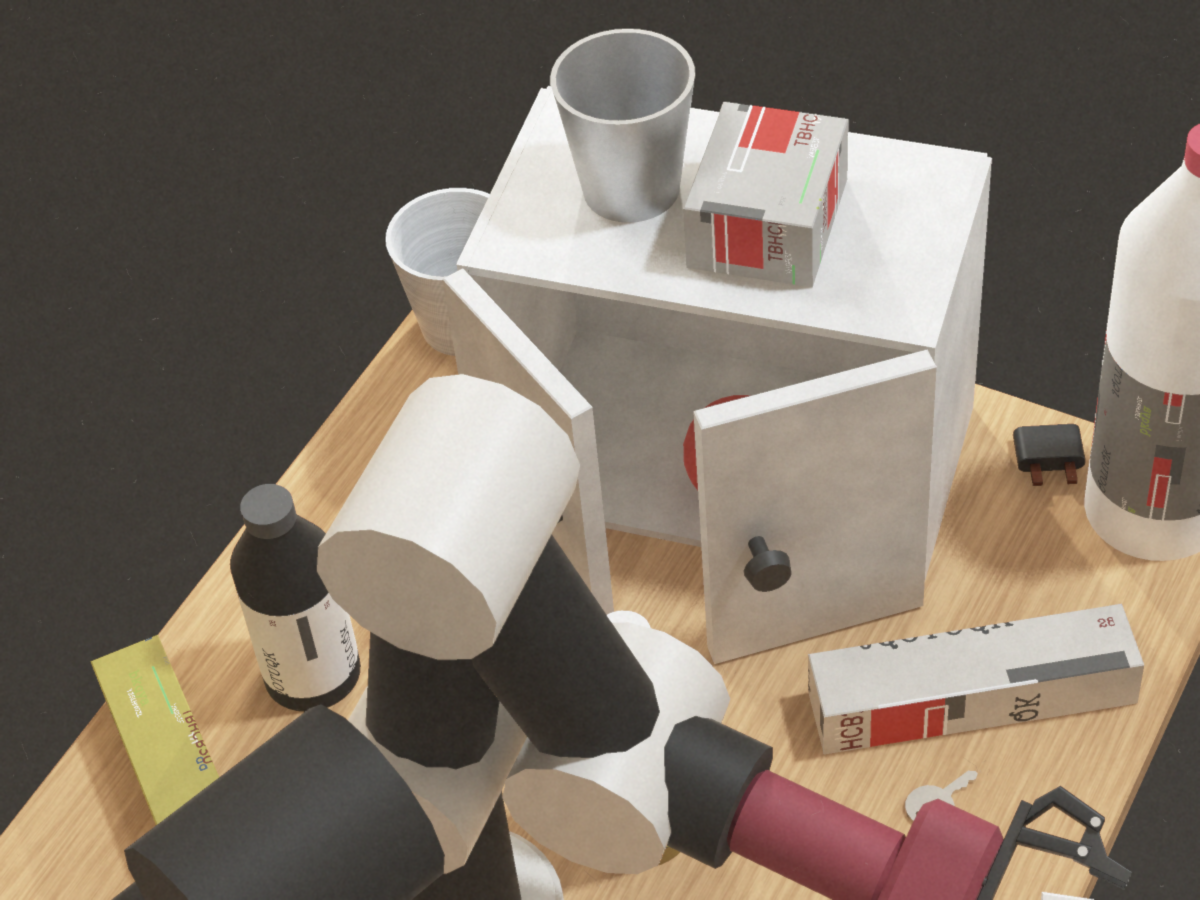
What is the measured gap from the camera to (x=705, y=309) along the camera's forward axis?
1364mm

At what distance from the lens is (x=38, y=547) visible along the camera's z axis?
2734mm

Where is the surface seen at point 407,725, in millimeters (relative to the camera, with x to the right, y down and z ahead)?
(-91, 130, 1138)

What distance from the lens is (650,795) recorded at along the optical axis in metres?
1.15

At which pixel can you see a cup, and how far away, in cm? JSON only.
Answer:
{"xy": [619, 89], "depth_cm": 141.4}

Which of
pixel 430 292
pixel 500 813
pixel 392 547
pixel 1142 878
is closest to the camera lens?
pixel 392 547

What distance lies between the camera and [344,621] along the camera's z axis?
4.721 feet

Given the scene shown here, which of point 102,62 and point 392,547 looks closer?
point 392,547

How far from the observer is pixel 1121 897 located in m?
2.35

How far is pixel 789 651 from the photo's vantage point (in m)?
1.48

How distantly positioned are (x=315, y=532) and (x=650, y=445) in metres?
0.28

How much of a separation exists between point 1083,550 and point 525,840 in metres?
0.41

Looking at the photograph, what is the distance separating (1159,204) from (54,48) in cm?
229.2

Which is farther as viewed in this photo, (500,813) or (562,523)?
(562,523)

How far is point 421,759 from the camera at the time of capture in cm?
116.0

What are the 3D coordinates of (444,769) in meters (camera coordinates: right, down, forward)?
(-0.075, 0.155, 1.167)

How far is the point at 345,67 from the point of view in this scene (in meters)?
3.25

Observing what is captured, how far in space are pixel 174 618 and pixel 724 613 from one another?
35.6 cm
